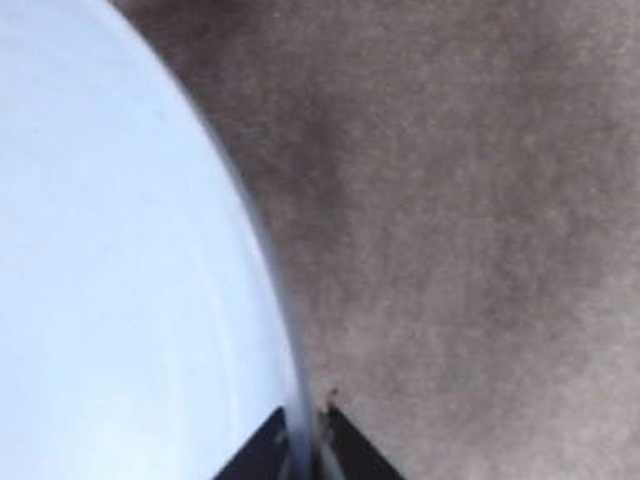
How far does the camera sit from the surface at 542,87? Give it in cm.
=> Approximately 22 centimetres.
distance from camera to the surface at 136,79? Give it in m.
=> Approximately 0.14 metres.
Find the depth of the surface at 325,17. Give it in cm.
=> Approximately 25 centimetres.
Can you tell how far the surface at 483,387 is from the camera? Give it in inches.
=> Approximately 9 inches.
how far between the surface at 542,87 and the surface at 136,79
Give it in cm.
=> Approximately 13 centimetres.
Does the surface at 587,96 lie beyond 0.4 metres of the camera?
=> No.
